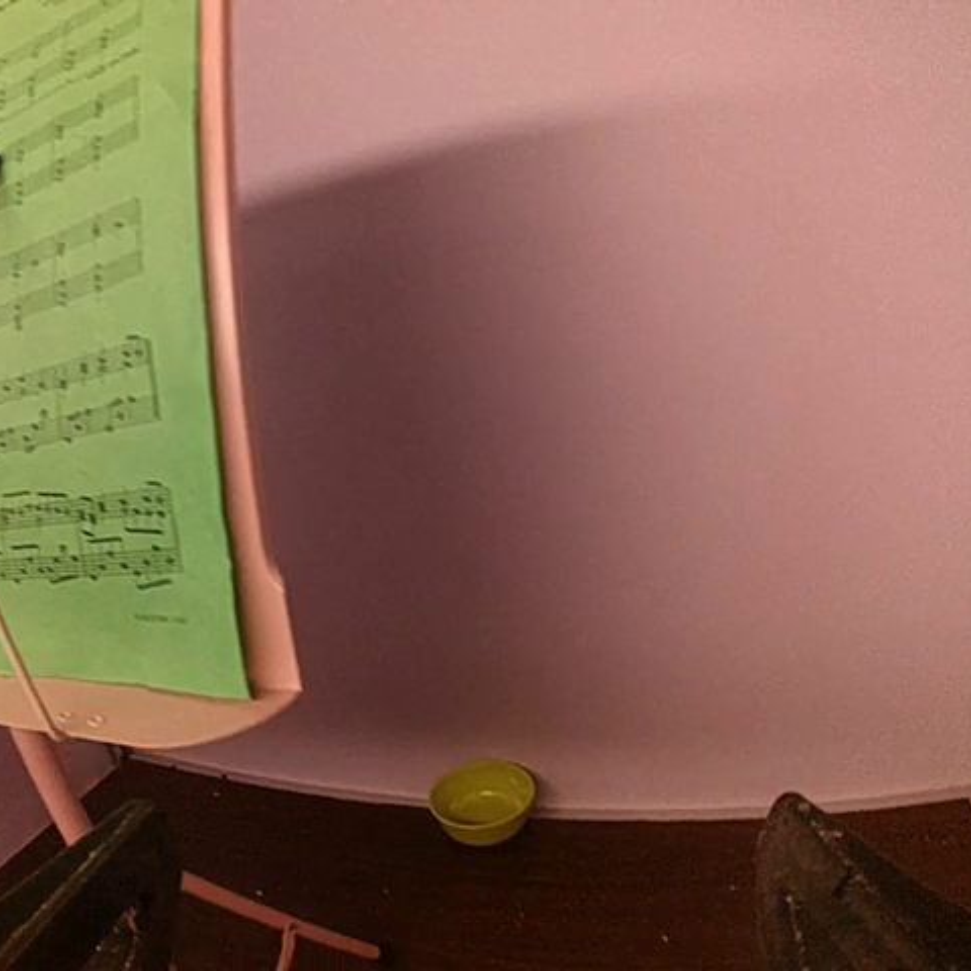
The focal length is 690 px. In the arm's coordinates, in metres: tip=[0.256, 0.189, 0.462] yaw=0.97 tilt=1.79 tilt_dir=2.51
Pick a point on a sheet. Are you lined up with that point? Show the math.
Sheet: pixel (81, 446)
Where the gripper would land if lowered straight down: below the picture
Error right in the picture ≈ -0.108 m
Error up in the picture ≈ 0.108 m
Picture right, in the arm's axes = (cos(yaw), sin(yaw)) = (cos(0.97), sin(0.97)) = (0.565, 0.825)
Picture up, in the arm's axes = (-sin(yaw), cos(yaw)) = (-0.825, 0.565)
Move = error right · picture right + error up · picture up = -0.108 · (0.565, 0.825) + 0.108 · (-0.825, 0.565) = (-0.150, -0.028) m
New position = tip + move = (0.256, 0.189) + (-0.150, -0.028) = (0.106, 0.161) m
Distance to move = √((-0.150)² + (-0.028)²) = 0.153 m
Lined up (within 0.02 m)? 0.153 ≥ 0.02, so no
